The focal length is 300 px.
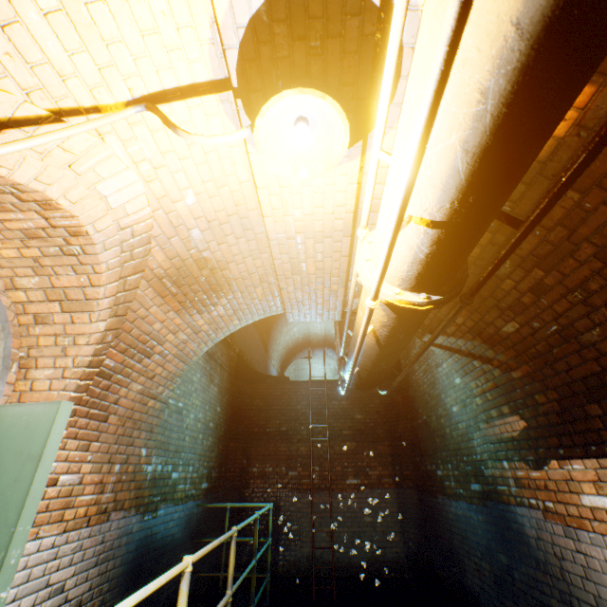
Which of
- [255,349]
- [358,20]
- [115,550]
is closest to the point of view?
[358,20]

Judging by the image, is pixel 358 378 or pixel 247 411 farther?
pixel 247 411

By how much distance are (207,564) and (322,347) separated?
47.1 feet

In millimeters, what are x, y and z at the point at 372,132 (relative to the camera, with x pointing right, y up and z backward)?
(485, 1206, -2139)

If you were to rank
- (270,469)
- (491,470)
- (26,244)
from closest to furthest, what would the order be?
1. (26,244)
2. (491,470)
3. (270,469)

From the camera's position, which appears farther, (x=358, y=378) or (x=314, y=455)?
(x=314, y=455)

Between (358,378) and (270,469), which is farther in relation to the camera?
(270,469)

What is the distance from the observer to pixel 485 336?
320cm

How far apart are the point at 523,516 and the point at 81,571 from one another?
4617mm

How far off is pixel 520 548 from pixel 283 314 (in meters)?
11.7

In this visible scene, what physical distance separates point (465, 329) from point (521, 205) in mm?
1657

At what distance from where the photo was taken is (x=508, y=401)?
3330 mm

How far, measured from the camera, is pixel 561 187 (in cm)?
96

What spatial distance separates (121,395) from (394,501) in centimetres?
674

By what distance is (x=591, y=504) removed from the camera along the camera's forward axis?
2.51 metres

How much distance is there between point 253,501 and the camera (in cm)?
732

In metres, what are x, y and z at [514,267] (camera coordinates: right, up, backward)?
(1.70, 0.29, -2.45)

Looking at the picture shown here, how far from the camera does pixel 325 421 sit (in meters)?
8.12

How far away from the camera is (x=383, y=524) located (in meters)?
6.98

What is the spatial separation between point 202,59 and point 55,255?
168 centimetres

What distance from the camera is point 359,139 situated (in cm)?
208

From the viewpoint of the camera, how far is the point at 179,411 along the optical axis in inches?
199

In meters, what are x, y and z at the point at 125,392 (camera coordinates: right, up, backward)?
(-1.94, -0.97, -3.32)
